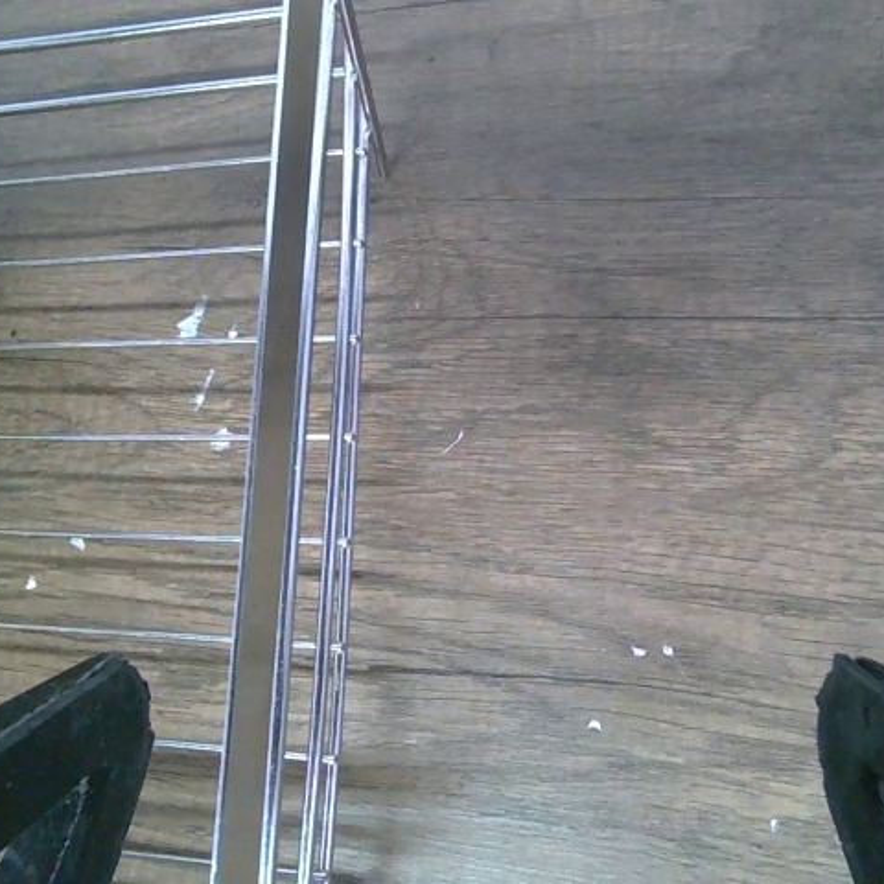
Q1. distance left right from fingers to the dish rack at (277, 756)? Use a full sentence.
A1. The left-right offset of the dish rack at (277, 756) with respect to the end effector is 3.4 centimetres left.

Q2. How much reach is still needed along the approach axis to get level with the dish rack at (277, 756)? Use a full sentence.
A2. Only counting the approach direction, the dish rack at (277, 756) is forward of the fingertip plane by 1.3 centimetres.

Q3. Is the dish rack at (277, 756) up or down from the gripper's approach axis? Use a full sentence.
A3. For pointing at the dish rack at (277, 756), the required vertical shift in gripper coordinates is down.

